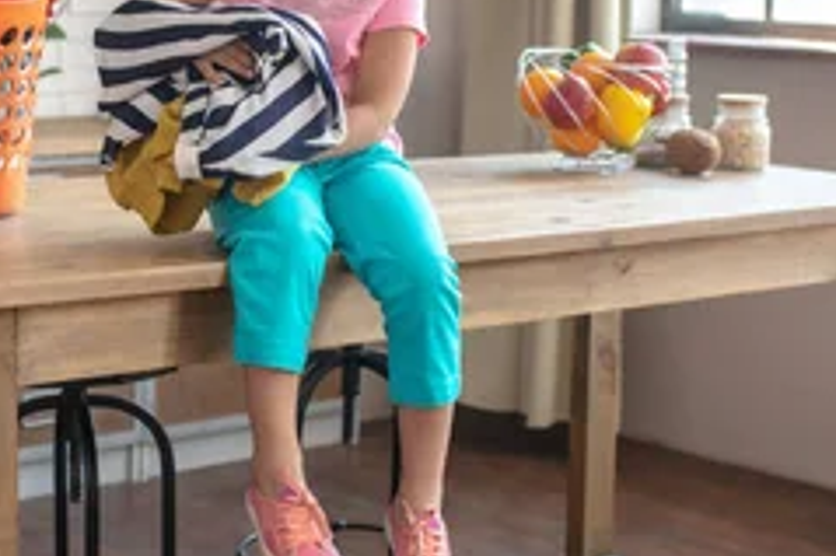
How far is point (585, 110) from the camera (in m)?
3.152
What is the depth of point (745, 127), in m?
3.289
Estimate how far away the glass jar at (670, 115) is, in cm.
328.5
